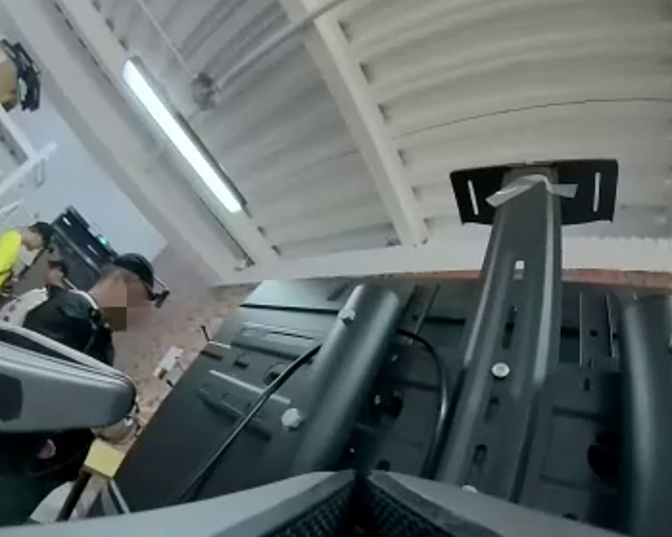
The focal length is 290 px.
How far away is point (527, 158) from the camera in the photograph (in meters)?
1.242

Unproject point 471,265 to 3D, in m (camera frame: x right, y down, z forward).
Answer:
(0.681, -0.033, 1.390)

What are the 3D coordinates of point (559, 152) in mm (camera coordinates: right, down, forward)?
(1009, -594, 1132)

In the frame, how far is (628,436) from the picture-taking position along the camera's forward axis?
3.38 inches

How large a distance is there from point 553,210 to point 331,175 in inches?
68.42

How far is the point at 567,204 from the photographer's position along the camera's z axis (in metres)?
0.369

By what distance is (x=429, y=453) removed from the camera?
15.1 cm

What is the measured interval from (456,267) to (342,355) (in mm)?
1377

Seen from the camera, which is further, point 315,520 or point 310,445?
point 310,445

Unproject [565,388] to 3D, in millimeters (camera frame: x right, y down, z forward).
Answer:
(149, 72, 143)

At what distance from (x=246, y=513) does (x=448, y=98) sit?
1.581m

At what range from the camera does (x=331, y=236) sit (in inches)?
91.00

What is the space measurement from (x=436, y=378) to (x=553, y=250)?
0.556 feet

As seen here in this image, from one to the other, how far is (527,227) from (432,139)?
134.8cm

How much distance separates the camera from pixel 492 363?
180 mm

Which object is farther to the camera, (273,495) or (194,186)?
(194,186)

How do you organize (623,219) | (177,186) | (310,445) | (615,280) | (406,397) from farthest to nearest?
1. (177,186)
2. (623,219)
3. (615,280)
4. (406,397)
5. (310,445)

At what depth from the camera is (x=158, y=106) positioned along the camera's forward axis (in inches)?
58.88

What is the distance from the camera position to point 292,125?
177.0 cm

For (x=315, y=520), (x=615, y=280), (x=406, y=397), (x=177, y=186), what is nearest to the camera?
(x=315, y=520)

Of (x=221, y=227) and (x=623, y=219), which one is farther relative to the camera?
(x=221, y=227)

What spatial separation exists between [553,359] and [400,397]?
0.380 ft

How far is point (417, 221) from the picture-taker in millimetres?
1740
